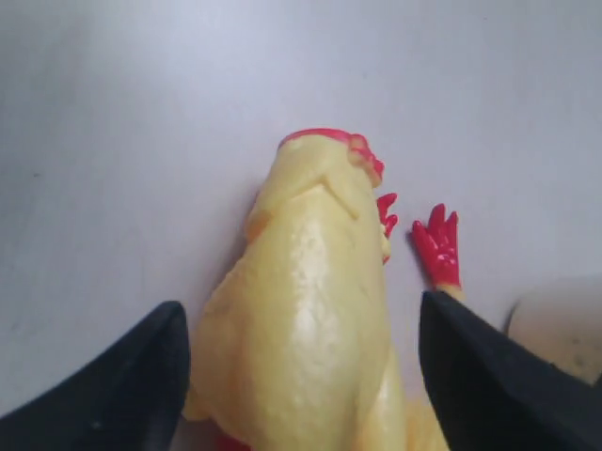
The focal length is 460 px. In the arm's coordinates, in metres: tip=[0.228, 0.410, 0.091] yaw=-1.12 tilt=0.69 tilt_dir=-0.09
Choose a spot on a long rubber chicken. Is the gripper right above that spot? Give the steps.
Long rubber chicken: pixel (311, 302)
Going straight down, the gripper lands at: (303, 335)
Offset right in the image ~ 0.004 m
Offset up in the image ~ 0.008 m
Image right, in the arm's axes = (cos(yaw), sin(yaw)) = (cos(-1.12), sin(-1.12)) = (0.436, -0.900)
Image up, in the arm's axes = (-sin(yaw), cos(yaw)) = (0.900, 0.436)
Move = offset right * image right + offset up * image up = 0.004 * (0.436, -0.900) + 0.008 * (0.900, 0.436) = (0.009, 0.000) m
Goal = tip + move = (0.228, 0.410) + (0.009, 0.000) = (0.237, 0.410) m
Length of the move = sqrt(0.009**2 + 0.000**2) = 0.009 m
Lined up (within 0.02 m)? 0.009 < 0.02, so yes
